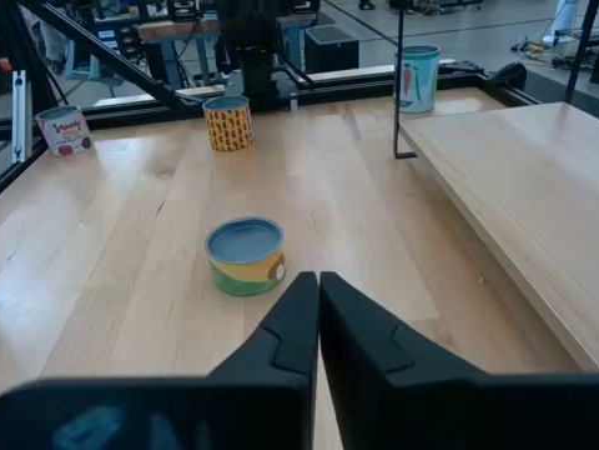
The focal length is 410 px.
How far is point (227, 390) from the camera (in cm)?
3.3
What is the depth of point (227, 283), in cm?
32.1
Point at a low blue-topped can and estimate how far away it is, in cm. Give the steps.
Position in the image: (246, 255)
Edges: (209, 259), (284, 253)
Size in the image = √((284 - 209)² + (259 - 253)²) = 75 px
Physical size ≈ 5.9 cm
Depth = focal length × physical size / size in the image = 410 × 5.9 / 75 = 32.3 cm
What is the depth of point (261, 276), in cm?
31.7
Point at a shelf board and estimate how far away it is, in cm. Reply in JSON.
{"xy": [560, 176], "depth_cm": 33.5}
